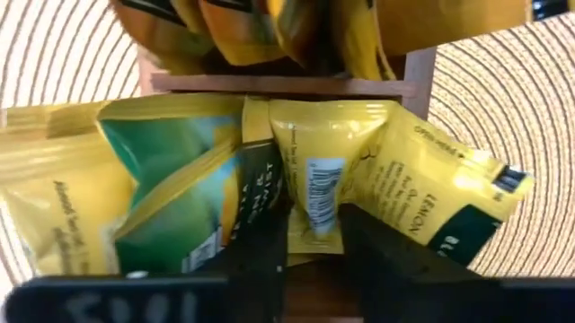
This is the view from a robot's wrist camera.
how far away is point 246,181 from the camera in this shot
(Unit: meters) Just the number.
0.077

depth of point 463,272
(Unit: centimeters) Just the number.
6.0

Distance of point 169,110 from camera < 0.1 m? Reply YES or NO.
YES

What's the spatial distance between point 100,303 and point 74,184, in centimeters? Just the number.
3.5

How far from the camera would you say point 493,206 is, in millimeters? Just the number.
65

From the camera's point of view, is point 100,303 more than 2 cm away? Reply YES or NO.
YES

